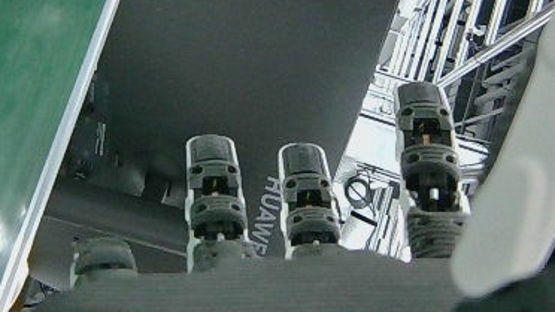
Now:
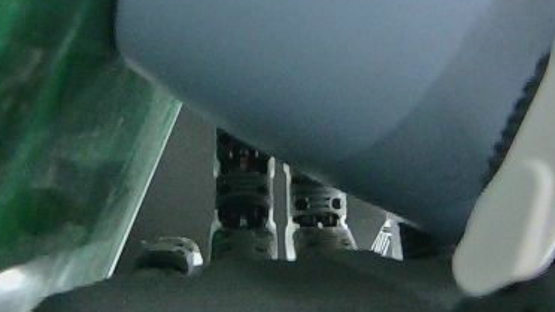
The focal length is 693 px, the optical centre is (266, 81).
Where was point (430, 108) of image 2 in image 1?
out of view
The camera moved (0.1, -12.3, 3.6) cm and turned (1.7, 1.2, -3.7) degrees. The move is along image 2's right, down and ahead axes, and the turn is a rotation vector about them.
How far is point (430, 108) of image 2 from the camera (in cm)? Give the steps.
Same point in image 1: out of view, so can't triangulate
Depth ≈ 10.6 cm
